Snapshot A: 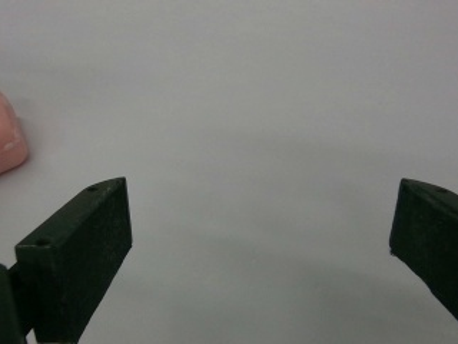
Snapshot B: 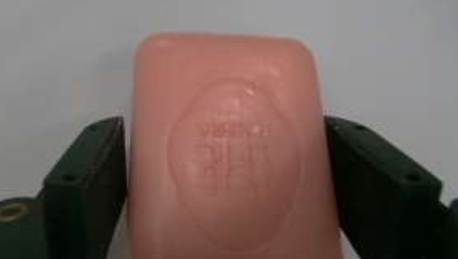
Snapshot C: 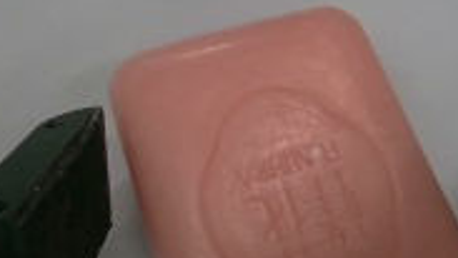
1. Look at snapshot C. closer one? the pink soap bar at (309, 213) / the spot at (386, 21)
pink soap bar at (309, 213)
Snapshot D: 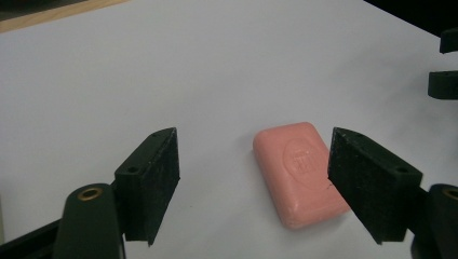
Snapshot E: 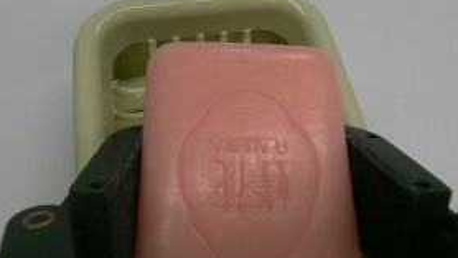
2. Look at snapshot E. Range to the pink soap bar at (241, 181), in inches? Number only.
2.8
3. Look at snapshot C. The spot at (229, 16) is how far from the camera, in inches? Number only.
5.4
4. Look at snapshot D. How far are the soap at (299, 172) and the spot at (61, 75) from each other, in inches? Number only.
10.2
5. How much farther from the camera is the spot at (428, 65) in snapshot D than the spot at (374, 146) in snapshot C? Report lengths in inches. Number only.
7.9
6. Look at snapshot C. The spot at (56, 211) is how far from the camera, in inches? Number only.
3.0
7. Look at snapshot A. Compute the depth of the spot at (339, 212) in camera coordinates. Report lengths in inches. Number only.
5.6
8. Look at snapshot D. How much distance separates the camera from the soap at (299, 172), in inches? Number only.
6.6
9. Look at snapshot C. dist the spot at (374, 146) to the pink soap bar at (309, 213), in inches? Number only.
0.7
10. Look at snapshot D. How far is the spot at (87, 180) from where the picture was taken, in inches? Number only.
7.2
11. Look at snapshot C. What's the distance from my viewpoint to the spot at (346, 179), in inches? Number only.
3.7
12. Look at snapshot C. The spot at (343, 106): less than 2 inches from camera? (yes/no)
No.
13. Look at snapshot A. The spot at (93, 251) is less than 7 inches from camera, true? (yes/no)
Yes.
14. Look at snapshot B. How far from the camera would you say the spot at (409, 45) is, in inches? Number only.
5.7
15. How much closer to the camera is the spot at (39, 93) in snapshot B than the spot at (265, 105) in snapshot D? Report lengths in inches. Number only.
5.0
